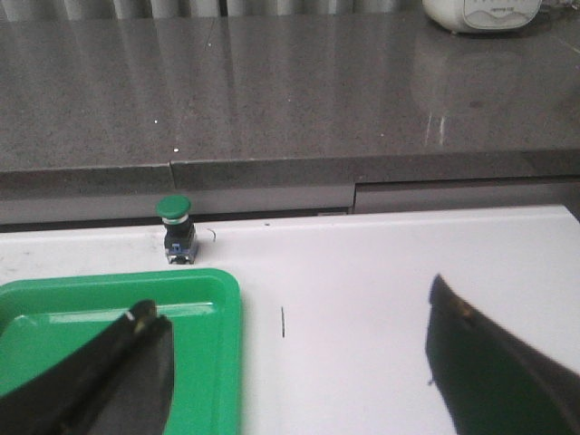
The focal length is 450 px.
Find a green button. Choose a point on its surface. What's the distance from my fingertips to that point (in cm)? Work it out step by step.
Where the fingertips would meet: pixel (298, 329), depth ≈ 11.7 cm
Green button: pixel (172, 207), depth ≈ 49.5 cm
Ahead = object depth − fingertip depth = 49.5 − 11.7 = 37.8 cm
Right of the fingertips ≈ -13.0 cm
Down from the fingertips ≈ -3.1 cm
Total distance = √(ahead² + right² + down²) = √(37.8² + (-13.0)² + (-3.1)²) = 40.1 cm
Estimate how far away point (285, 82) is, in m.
0.722
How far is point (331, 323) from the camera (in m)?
0.456
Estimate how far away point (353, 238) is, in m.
0.561
